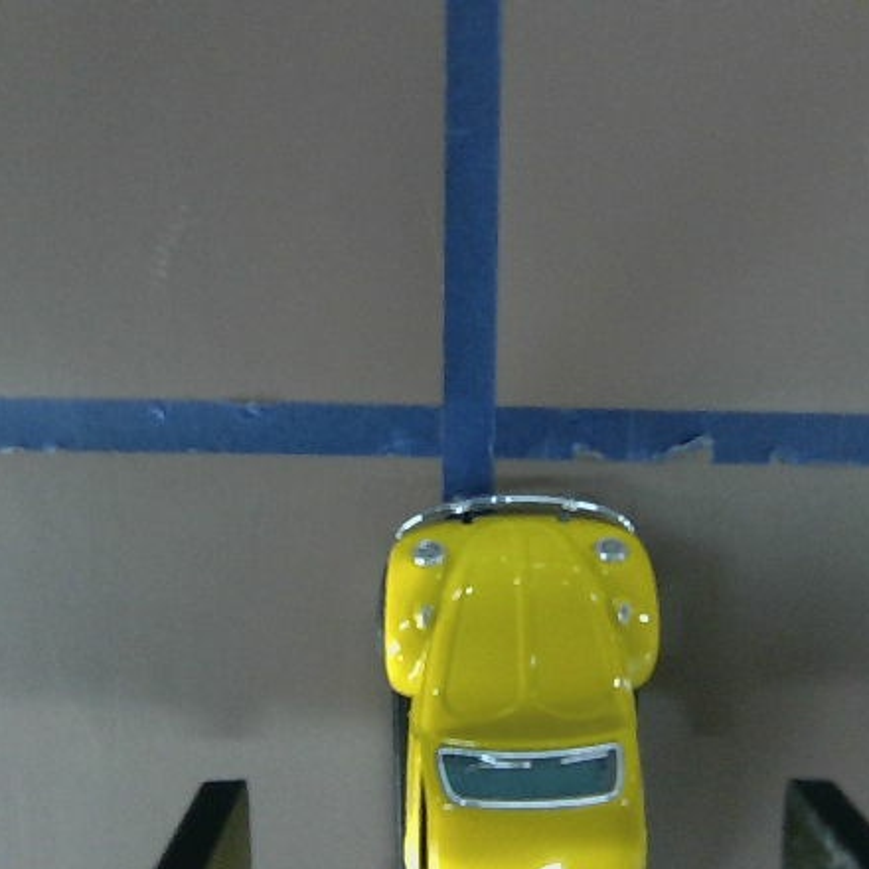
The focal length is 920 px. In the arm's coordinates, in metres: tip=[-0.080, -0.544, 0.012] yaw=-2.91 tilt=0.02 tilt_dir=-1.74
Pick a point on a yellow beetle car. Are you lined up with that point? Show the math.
Yellow beetle car: pixel (520, 601)
Where the gripper would land: (511, 806)
Error right in the image ~ 0.003 m
Error up in the image ~ 0.037 m
Image right, in the arm's axes = (cos(yaw), sin(yaw)) = (cos(-2.91), sin(-2.91)) = (-0.973, -0.230)
Image up, in the arm's axes = (-sin(yaw), cos(yaw)) = (0.230, -0.973)
Move = error right * image right + error up * image up = 0.003 * (-0.973, -0.230) + 0.037 * (0.230, -0.973) = (0.006, -0.037) m
New position = tip + move = (-0.080, -0.544) + (0.006, -0.037) = (-0.074, -0.581) m
Distance to move = sqrt(0.006**2 + (-0.037)**2) = 0.037 m
Lined up (within 0.02 m)? 0.037 >= 0.02, so no
